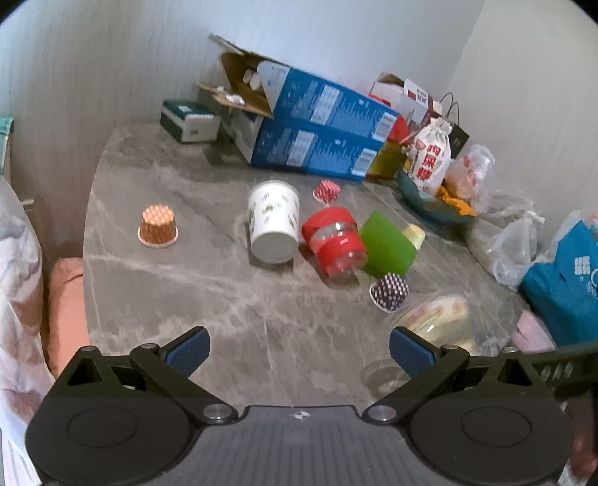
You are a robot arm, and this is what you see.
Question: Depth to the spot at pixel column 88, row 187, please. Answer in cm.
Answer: Close to 56.1 cm.

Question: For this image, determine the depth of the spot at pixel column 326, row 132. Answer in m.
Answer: Looks like 0.525 m.

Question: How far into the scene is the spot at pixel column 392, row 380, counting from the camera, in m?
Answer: It's 0.261 m away.

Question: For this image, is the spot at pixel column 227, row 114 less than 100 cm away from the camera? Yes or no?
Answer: Yes

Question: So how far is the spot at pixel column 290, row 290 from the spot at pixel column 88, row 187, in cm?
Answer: Best guess: 64.4 cm.

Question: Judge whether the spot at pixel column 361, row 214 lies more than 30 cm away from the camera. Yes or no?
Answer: Yes

